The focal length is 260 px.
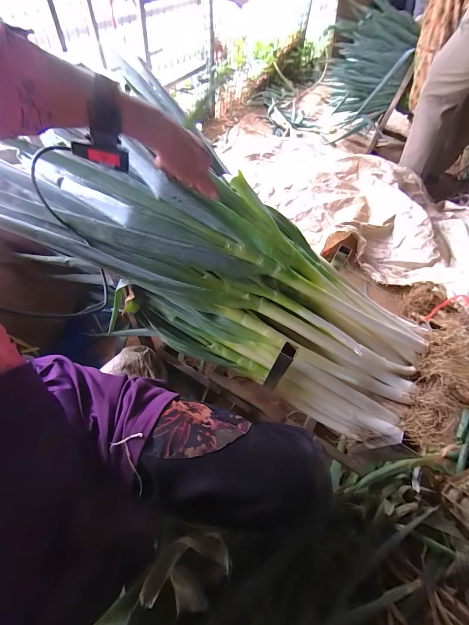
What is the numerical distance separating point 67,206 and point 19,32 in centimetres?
22.1

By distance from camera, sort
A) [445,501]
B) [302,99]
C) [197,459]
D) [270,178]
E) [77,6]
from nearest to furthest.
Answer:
[197,459] → [445,501] → [77,6] → [270,178] → [302,99]

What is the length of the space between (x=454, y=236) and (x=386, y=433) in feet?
3.242

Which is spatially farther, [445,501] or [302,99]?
[302,99]

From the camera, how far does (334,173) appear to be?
4.444ft

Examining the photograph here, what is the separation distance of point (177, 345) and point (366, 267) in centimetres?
85.8

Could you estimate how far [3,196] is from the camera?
0.398m

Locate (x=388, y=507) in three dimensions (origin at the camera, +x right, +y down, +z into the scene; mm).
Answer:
(376, 485, 644)

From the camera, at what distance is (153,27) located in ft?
4.228

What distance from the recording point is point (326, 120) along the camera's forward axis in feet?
5.279

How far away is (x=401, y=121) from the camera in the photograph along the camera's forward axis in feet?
4.936

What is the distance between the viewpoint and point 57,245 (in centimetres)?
37.7

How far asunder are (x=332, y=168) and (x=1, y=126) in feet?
4.567

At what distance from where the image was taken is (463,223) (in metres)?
1.092

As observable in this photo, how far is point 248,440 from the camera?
312mm

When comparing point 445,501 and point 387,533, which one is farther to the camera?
point 445,501

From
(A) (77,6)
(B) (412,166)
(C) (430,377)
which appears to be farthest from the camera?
(B) (412,166)

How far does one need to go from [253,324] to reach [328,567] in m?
0.521

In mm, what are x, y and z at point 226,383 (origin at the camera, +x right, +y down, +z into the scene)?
(-22, 173, 622)

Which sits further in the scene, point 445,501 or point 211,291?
point 445,501

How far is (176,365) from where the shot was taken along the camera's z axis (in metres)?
0.820

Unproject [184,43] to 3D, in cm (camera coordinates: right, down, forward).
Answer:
(-26.1, -133.9, 138.5)

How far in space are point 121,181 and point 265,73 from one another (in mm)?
1947
